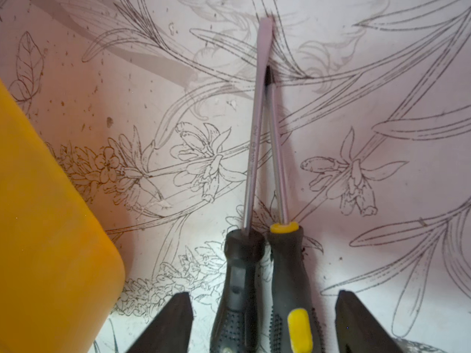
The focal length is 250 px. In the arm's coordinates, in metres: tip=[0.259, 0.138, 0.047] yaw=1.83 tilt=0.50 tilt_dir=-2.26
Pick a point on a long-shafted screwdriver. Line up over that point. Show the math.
Long-shafted screwdriver: at (297, 342)
Spot straight below the gripper: (280, 277)
Gap right in the image ≈ 0.009 m
Gap up in the image ≈ -0.024 m
Image right, in the arm's axes = (cos(yaw), sin(yaw)) = (cos(1.83), sin(1.83)) = (-0.256, 0.967)
Image up, in the arm's axes = (-sin(yaw), cos(yaw)) = (-0.967, -0.256)
Move = gap right · image right + gap up · image up = 0.009 · (-0.256, 0.967) + (-0.024) · (-0.967, -0.256) = (0.021, 0.015) m
Goal = tip + move = (0.259, 0.138) + (0.021, 0.015) = (0.280, 0.153) m
Length of the move = √(0.021² + 0.015²) = 0.026 m
Lined up before moving (within 0.02 m)? 0.026 ≥ 0.02, so no
